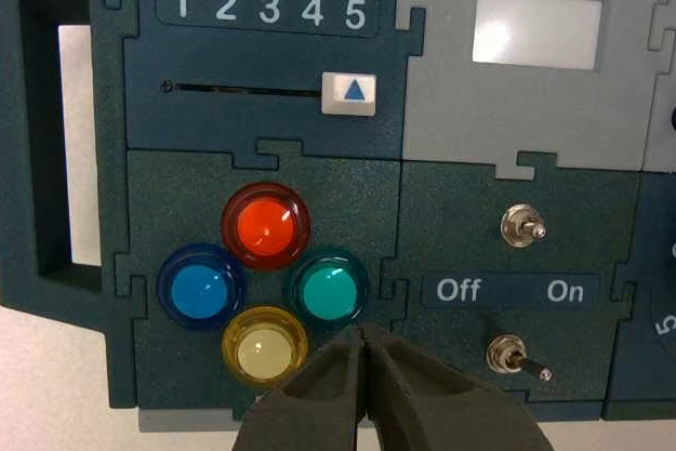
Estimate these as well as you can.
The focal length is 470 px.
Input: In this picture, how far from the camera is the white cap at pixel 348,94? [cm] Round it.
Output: 15 centimetres.
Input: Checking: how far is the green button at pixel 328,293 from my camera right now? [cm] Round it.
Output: 17 centimetres.
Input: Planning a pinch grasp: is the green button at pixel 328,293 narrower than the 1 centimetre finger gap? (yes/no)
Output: No.
